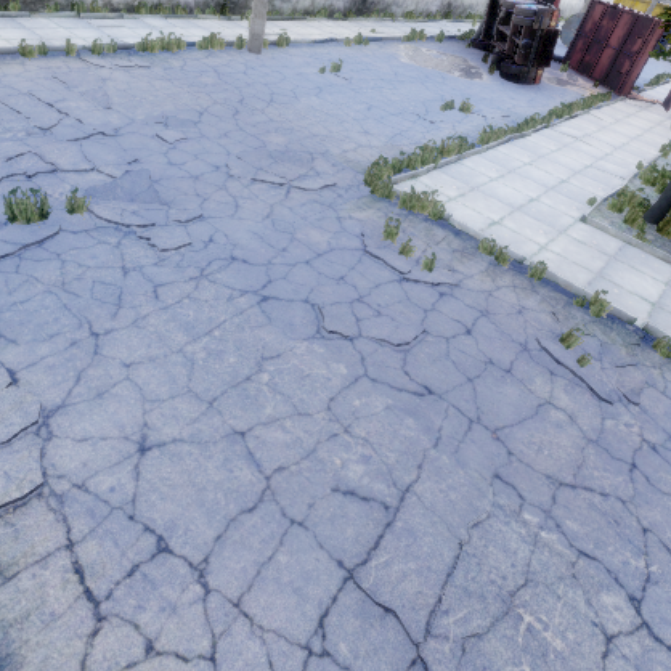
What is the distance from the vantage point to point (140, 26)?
15133mm

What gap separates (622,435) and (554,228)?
5296 millimetres

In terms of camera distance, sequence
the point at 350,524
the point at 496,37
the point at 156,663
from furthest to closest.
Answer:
the point at 496,37 > the point at 350,524 > the point at 156,663

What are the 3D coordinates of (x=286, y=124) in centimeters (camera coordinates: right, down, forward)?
(-117, -498, 1150)

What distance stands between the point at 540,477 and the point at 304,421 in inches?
98.8

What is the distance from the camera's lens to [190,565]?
13.6 ft

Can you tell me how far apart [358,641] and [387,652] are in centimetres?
22

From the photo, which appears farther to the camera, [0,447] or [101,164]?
[101,164]

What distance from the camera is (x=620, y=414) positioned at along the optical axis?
6.68 metres

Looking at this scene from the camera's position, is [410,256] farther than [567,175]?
No

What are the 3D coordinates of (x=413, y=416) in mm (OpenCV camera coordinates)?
(833, 852, 5835)

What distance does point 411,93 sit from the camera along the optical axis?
15809 millimetres

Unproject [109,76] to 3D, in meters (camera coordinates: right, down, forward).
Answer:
(-5.41, -6.22, 11.37)

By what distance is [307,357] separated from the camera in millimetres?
6109

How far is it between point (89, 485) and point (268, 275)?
11.9ft

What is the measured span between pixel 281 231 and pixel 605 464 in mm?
5267

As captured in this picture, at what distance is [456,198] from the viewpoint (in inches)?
412

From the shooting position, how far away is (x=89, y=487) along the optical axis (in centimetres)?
438

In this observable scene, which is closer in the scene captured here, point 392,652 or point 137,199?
point 392,652

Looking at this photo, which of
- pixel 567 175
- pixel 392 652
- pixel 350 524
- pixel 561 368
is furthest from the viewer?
pixel 567 175

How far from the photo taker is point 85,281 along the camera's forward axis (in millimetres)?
6135

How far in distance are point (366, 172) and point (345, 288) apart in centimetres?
354

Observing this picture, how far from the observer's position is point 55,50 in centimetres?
1176
